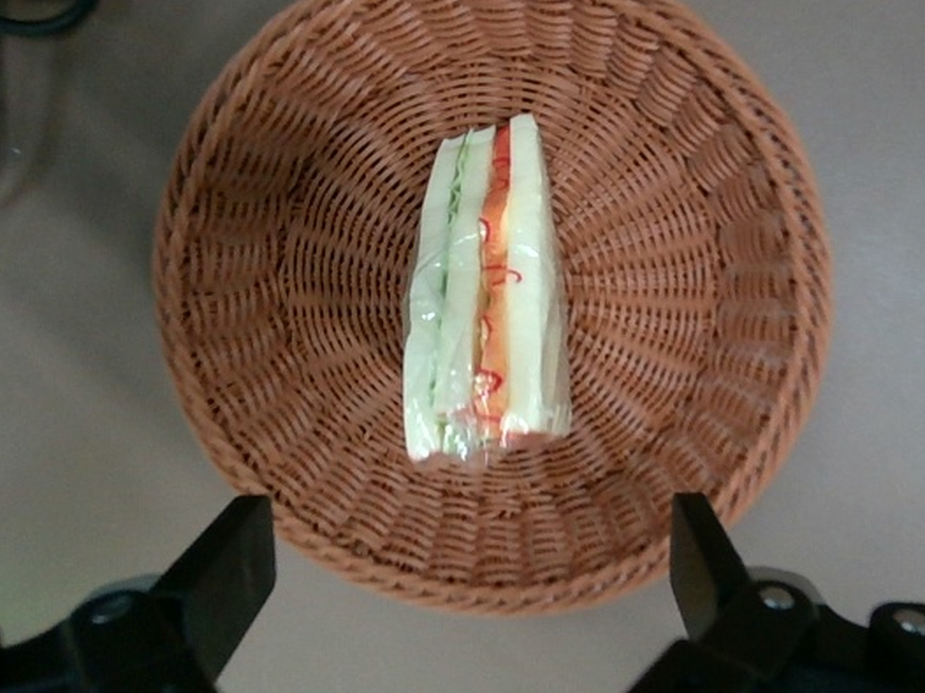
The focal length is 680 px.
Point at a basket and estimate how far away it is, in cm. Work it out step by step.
Position in the image: (686, 213)
Opposite edges: (155, 281), (829, 281)
Size in pixels = 829 - 155 = 674 px
True size ~ 29.0 cm
Distance = focal length * true size / size in pixels = 680 * 29.0 / 674 = 29.3 cm
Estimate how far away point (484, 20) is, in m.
0.296
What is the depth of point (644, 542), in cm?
31.3
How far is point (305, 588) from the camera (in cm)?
37.9
